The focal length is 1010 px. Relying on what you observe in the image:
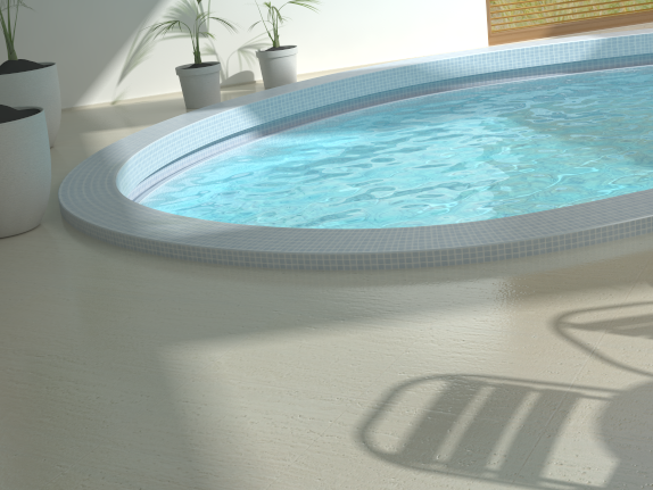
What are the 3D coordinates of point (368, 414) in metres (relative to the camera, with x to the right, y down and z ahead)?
(0.13, 0.52, 3.15)

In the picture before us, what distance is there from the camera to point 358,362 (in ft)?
11.5

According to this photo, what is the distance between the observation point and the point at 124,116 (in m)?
9.02

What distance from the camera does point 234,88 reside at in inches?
393

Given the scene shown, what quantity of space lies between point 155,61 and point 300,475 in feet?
24.9

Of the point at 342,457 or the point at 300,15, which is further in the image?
the point at 300,15

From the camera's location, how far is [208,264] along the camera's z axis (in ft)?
15.5

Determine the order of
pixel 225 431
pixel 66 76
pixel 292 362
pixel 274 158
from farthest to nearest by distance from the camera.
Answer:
pixel 66 76 → pixel 274 158 → pixel 292 362 → pixel 225 431

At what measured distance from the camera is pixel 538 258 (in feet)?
14.2

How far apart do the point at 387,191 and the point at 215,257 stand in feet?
7.10

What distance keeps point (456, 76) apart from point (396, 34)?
3.05 feet

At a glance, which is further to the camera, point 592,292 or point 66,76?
point 66,76

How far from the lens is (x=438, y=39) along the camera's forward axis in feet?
34.8

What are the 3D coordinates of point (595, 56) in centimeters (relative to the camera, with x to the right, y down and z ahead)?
(273, -191, 1016)

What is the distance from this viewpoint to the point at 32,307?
4404 mm

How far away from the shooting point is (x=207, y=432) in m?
3.14

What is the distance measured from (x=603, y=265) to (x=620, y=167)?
2.60 meters

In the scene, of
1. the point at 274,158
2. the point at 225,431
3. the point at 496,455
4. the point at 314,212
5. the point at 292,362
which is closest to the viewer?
the point at 496,455

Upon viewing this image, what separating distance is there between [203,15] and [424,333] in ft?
19.8

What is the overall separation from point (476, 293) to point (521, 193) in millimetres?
2364

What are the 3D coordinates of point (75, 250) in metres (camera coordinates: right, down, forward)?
(-1.28, 0.03, 5.16)

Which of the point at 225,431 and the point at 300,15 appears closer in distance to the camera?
the point at 225,431

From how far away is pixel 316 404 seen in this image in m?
3.25
